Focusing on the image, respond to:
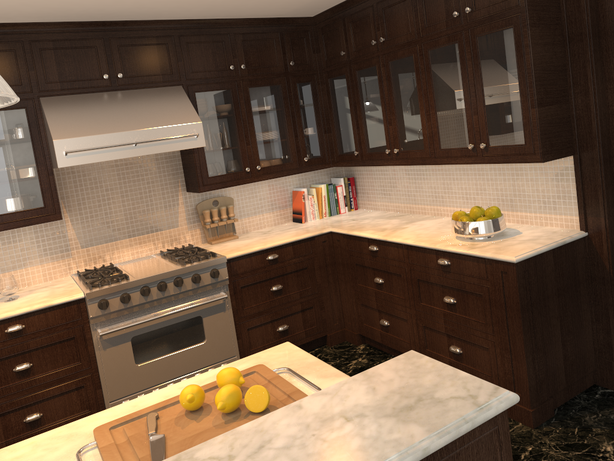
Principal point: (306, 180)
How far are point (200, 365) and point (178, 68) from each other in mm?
2078

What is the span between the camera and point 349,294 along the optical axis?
4.05 metres

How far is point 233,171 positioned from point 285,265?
815 millimetres

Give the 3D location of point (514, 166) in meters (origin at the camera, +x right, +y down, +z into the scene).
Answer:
(1.29, -0.09, 3.30)

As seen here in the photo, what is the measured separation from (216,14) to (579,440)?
3385mm

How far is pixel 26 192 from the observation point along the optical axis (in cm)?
332

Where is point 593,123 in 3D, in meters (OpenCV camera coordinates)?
(1.53, -0.30, 2.82)

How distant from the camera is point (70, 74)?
3447 mm

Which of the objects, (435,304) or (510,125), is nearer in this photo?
(510,125)

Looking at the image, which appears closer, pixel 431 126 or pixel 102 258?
pixel 431 126

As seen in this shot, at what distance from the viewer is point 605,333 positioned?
117 inches

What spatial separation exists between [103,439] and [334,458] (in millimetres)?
813

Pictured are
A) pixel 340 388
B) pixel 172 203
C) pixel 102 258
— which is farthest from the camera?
pixel 172 203

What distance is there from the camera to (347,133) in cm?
425

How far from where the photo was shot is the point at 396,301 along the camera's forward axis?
3.57 m

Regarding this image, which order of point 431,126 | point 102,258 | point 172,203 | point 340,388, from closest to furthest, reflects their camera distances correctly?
point 340,388
point 431,126
point 102,258
point 172,203

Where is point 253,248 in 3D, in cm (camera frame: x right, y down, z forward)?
(-38, 49, 377)

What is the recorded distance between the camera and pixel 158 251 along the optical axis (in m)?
4.04

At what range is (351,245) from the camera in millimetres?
3926

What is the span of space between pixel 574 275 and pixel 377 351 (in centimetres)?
156

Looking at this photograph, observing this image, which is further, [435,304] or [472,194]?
[472,194]

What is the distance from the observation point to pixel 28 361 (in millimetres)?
3069

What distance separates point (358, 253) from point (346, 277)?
0.29m
